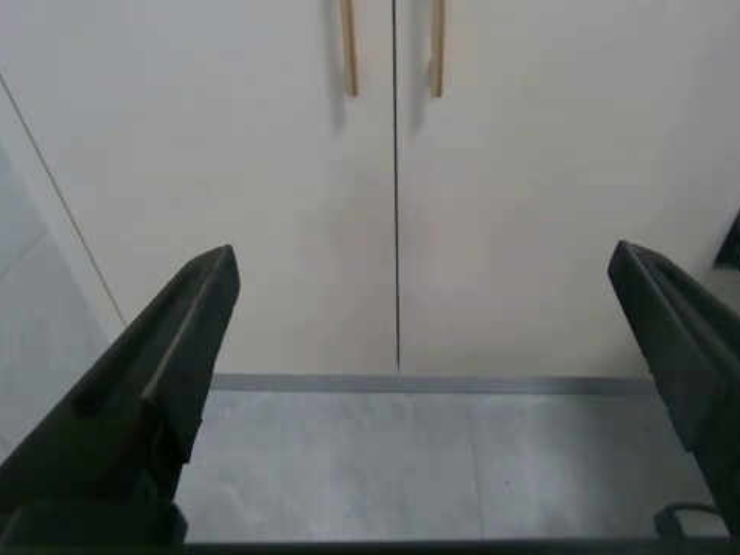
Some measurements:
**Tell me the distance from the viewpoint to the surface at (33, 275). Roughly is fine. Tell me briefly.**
Maybe 0.54 m.

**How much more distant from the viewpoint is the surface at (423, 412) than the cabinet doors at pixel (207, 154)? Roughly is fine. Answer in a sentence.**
It's 0.28 m deeper.

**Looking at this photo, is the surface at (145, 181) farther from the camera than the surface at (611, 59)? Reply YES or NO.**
YES.

